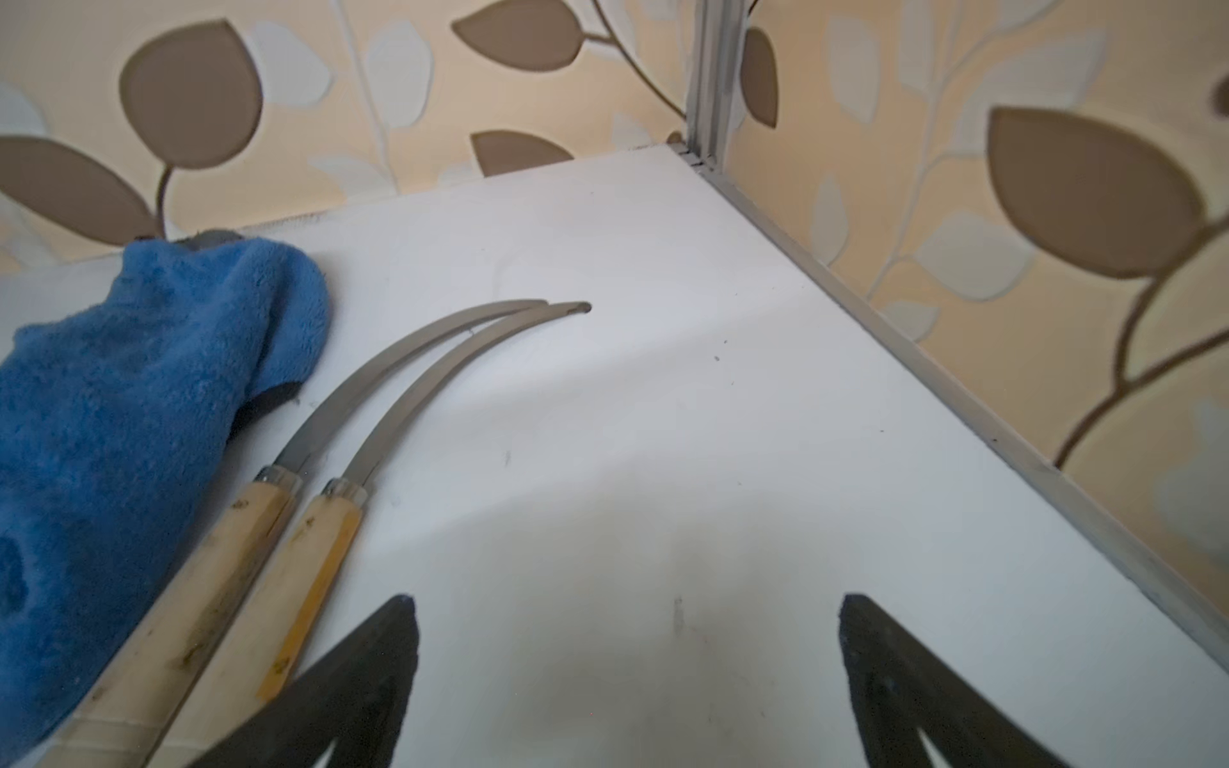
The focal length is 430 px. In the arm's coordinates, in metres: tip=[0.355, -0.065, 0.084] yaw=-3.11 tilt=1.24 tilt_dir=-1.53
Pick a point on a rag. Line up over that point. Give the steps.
Rag: at (133, 411)
Where the gripper would land: (634, 699)
Gap right in the picture ≈ -0.219 m
Gap up in the picture ≈ 0.089 m
Picture right, in the arm's axes = (cos(yaw), sin(yaw)) = (cos(-3.11), sin(-3.11)) = (-1.000, -0.032)
Picture up, in the arm's axes = (-sin(yaw), cos(yaw)) = (0.032, -1.000)
Move = gap right × picture right + gap up × picture up = -0.219 × (-1.000, -0.032) + 0.089 × (0.032, -1.000) = (0.222, -0.082) m
New position = tip + move = (0.355, -0.065) + (0.222, -0.082) = (0.577, -0.147) m
Distance to move = √(0.222² + (-0.082)²) = 0.237 m
Lined up before the move (within 0.02 m)? 0.237 ≥ 0.02, so no
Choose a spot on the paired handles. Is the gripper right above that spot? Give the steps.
Paired handles: at (313, 553)
Where the gripper would land: (634, 699)
Gap right in the picture ≈ -0.129 m
Gap up in the picture ≈ 0.042 m
Picture right, in the arm's axes = (cos(yaw), sin(yaw)) = (cos(-3.11), sin(-3.11)) = (-1.000, -0.032)
Picture up, in the arm's axes = (-sin(yaw), cos(yaw)) = (0.032, -1.000)
Move = gap right × picture right + gap up × picture up = -0.129 × (-1.000, -0.032) + 0.042 × (0.032, -1.000) = (0.130, -0.038) m
New position = tip + move = (0.355, -0.065) + (0.130, -0.038) = (0.485, -0.103) m
Distance to move = √(0.130² + (-0.038)²) = 0.135 m
Lined up (within 0.02 m)? 0.135 ≥ 0.02, so no
